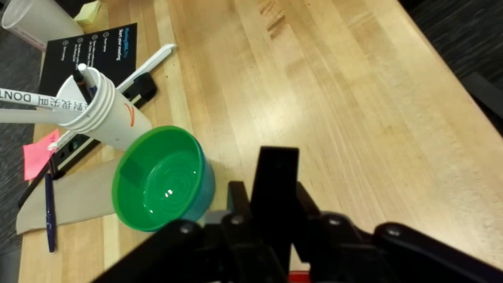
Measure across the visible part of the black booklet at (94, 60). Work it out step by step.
True size ≈ 17.0 cm
Opposite edges: (42, 71), (136, 52)
Apparent size = √((136 − 42)² + (71 − 52)²) = 96 px
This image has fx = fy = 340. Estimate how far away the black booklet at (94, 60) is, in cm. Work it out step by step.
Distance = focal length × true size ÷ apparent size = 340 × 17.0 ÷ 96 = 60.2 cm
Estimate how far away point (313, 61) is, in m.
0.38
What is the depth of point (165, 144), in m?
0.41
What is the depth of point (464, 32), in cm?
130.8
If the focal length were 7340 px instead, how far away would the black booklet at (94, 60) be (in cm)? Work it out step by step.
Distance = focal length × true size ÷ apparent size = 7340 × 17.0 ÷ 96 = 1299.8 cm
